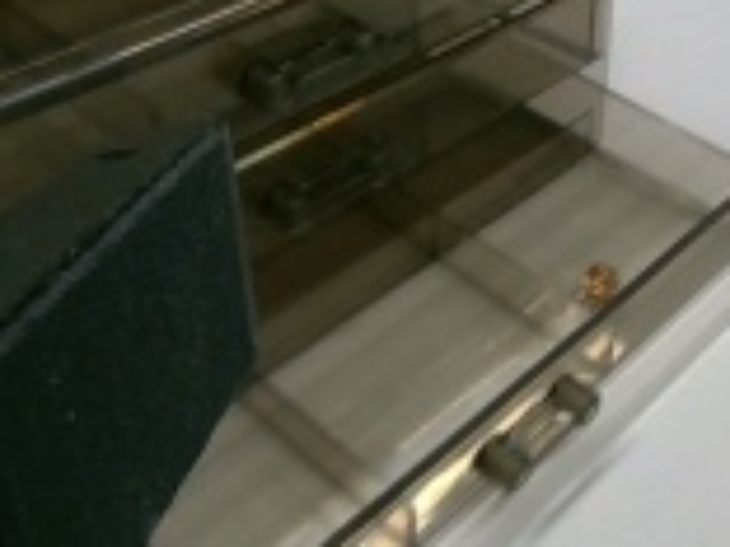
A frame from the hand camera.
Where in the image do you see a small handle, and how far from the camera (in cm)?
(540, 432), 24.1 cm
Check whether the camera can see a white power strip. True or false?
false
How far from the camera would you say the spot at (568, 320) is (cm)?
28.5 cm
